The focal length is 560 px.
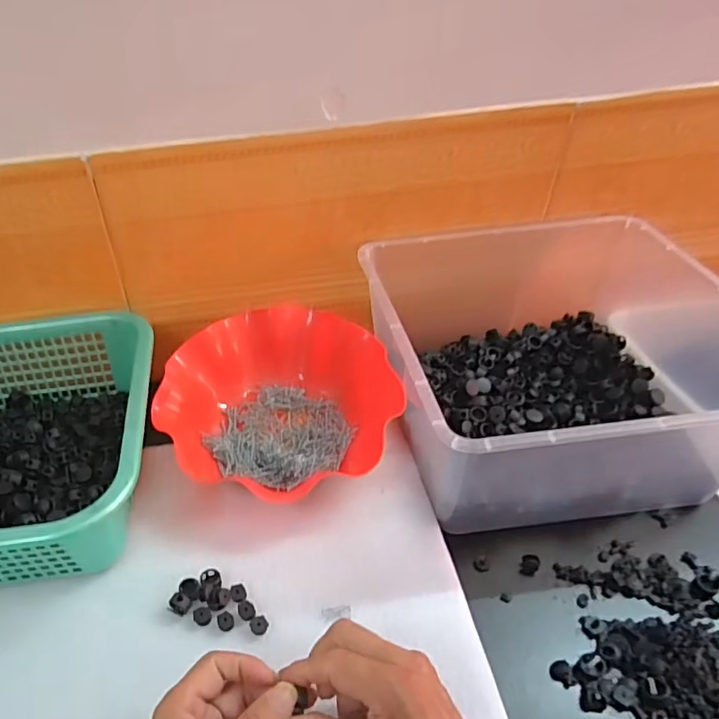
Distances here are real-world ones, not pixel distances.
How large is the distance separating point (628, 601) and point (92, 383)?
1.833ft

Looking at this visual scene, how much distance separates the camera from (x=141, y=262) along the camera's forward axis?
1.866 feet

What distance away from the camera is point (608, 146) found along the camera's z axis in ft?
2.072

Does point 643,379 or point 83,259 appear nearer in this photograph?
point 83,259

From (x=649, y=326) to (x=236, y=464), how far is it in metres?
0.486

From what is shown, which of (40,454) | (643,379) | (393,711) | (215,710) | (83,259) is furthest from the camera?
(643,379)

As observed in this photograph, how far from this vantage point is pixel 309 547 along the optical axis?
463 mm

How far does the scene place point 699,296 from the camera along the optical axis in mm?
593

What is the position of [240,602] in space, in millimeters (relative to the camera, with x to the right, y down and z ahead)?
(-95, 193, 411)

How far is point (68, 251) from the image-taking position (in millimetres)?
544

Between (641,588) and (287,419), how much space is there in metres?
0.336

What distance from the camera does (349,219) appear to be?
61.8 centimetres

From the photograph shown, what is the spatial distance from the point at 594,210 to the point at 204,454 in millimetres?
500

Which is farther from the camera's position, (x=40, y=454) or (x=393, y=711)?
(x=40, y=454)

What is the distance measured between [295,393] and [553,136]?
349 mm

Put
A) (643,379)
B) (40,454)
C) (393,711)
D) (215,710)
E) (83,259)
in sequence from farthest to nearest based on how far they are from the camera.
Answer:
(643,379) → (83,259) → (40,454) → (215,710) → (393,711)

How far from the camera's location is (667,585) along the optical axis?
0.466m

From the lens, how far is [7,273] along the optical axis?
54.4 centimetres

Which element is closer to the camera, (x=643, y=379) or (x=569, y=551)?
(x=569, y=551)

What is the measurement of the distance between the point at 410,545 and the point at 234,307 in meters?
0.326

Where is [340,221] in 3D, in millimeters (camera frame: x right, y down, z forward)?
(-26, -141, 617)

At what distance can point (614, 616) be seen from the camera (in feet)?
1.442

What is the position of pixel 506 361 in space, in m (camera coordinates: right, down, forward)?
(0.155, 0.007, 0.653)
